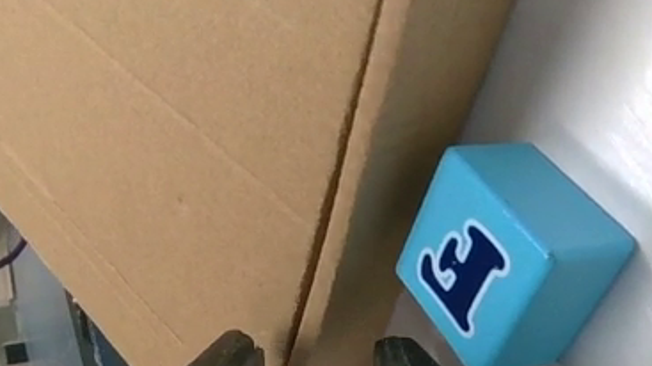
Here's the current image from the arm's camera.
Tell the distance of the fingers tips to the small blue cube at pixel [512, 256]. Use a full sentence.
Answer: The straight-line distance between the gripper tips and the small blue cube at pixel [512, 256] is 5.6 cm.
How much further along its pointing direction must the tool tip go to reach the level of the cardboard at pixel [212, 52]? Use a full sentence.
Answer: Projected onto the approach axis, the distance from the fingertips to the cardboard at pixel [212, 52] comes to 4.0 cm.
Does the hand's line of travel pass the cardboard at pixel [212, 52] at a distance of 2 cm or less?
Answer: No
